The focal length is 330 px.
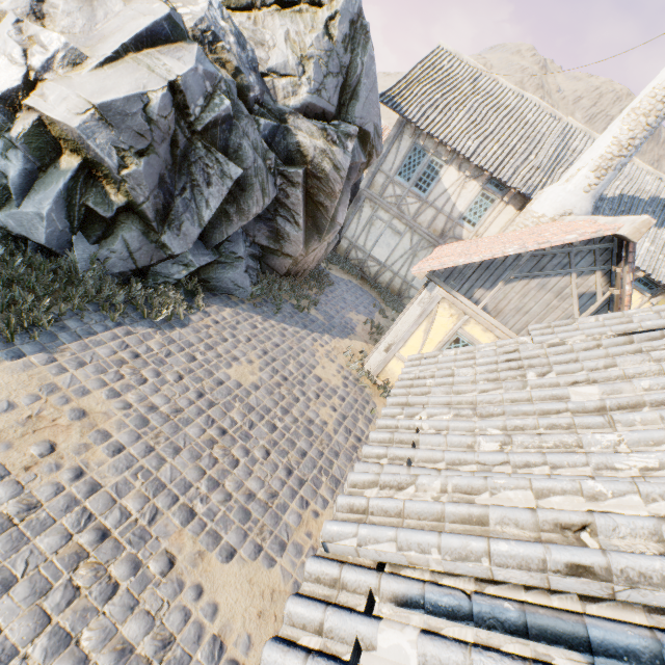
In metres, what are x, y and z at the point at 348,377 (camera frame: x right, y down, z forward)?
(0.41, 1.14, 8.39)

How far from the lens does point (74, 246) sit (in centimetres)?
627

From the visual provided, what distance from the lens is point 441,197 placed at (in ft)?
41.4

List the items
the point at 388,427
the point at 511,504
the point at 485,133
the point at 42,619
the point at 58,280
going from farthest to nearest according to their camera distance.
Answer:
the point at 485,133 > the point at 58,280 > the point at 42,619 > the point at 388,427 > the point at 511,504

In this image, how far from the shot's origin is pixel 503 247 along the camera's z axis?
278 inches

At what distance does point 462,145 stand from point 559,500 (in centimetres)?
1280

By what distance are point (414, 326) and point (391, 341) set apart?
711 mm

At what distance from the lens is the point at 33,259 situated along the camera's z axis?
584 cm

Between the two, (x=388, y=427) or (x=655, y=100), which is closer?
(x=388, y=427)

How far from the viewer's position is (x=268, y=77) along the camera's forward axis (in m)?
8.07

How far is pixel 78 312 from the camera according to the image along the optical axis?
18.8 ft

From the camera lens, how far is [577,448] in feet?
6.67

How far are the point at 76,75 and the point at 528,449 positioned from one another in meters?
8.64

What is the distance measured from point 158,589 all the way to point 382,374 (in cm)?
628

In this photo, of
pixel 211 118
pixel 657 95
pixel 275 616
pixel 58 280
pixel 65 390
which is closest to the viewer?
pixel 275 616

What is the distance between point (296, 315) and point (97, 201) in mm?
5050

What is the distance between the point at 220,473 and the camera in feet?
16.0

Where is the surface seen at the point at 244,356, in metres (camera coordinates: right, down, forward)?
(-1.85, 0.52, 7.02)

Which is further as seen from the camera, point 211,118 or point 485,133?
point 485,133

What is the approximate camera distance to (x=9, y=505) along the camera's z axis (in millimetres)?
3486

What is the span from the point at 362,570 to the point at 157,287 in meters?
6.90

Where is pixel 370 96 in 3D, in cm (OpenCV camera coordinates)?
(106, -662, 930)

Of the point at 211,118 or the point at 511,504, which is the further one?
the point at 211,118
